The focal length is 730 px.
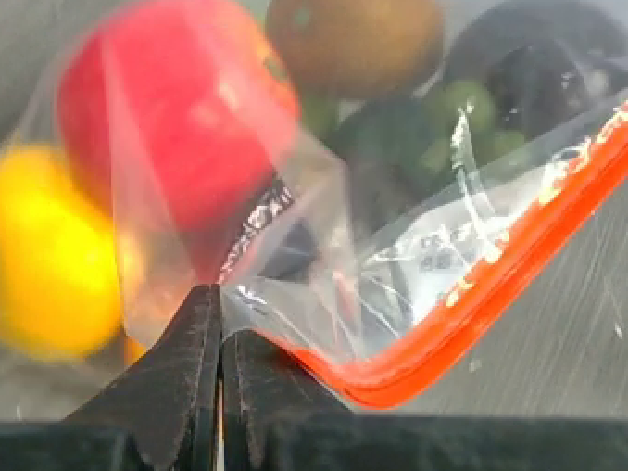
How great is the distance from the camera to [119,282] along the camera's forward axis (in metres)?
0.23

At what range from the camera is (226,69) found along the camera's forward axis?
8.59 inches

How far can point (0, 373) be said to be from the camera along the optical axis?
26.8cm

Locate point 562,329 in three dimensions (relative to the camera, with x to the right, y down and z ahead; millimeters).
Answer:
(144, 55, 445)

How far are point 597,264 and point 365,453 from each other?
47.8 centimetres

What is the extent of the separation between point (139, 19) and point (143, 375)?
0.516 feet

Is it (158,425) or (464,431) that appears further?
(158,425)

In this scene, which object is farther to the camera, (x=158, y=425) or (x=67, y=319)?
(x=67, y=319)

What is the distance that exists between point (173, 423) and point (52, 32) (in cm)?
28.6

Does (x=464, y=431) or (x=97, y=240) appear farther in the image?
(x=97, y=240)

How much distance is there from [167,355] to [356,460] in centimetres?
7.3

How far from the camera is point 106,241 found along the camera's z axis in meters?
0.22

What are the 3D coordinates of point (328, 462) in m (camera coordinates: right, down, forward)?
(0.001, 0.011, 0.034)

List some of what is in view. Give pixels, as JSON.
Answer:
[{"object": "bag", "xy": [423, 258]}]

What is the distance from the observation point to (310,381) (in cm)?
9.6

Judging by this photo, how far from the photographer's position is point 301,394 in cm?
9.0

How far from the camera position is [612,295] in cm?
47.8

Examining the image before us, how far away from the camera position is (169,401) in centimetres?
8.6
